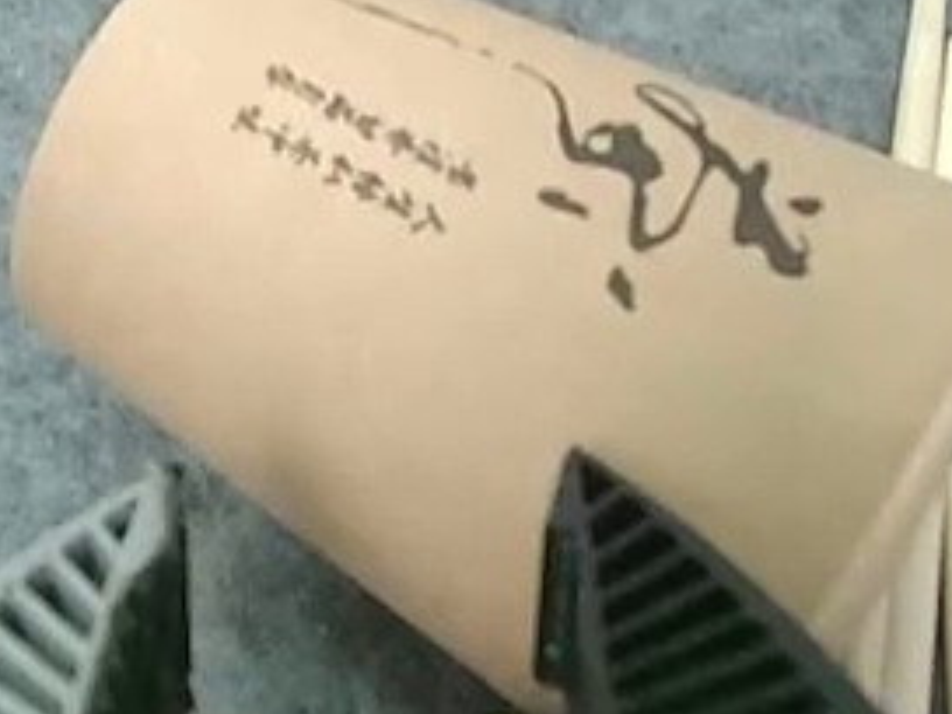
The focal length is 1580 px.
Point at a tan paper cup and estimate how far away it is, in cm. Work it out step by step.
Pixel: (400, 246)
Opposite edges: (24, 184), (927, 497)
Apparent span = √((927 − 24)² + (497 − 184)²) = 956 px
Real span ≈ 9.0 cm
Distance = focal length × real span / apparent span = 1580 × 9.0 / 956 = 14.9 cm
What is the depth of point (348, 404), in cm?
14.7
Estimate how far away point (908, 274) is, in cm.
13.3
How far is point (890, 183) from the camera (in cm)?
14.2
